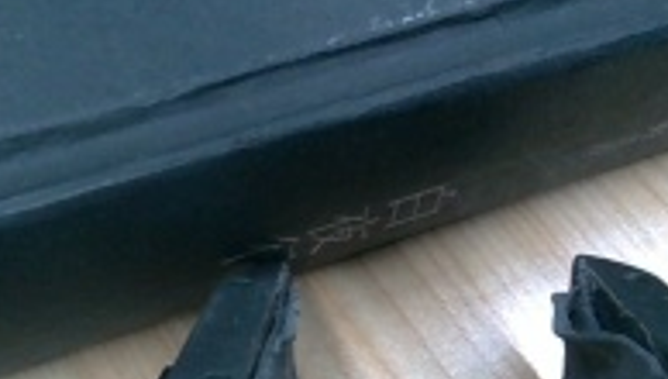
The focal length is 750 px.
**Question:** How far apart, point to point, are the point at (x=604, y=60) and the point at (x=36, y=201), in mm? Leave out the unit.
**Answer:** 61

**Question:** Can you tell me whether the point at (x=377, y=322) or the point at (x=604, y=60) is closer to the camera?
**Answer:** point at (x=604, y=60)

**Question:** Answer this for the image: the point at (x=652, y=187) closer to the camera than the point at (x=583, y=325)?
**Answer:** no

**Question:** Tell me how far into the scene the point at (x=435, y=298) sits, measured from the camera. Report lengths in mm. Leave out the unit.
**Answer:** 117

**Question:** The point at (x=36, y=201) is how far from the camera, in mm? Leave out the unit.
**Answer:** 72

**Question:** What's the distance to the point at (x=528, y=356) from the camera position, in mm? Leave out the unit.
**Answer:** 112

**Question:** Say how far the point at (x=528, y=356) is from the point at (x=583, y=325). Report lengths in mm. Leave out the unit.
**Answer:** 28

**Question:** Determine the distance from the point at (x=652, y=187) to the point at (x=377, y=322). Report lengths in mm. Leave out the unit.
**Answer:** 55

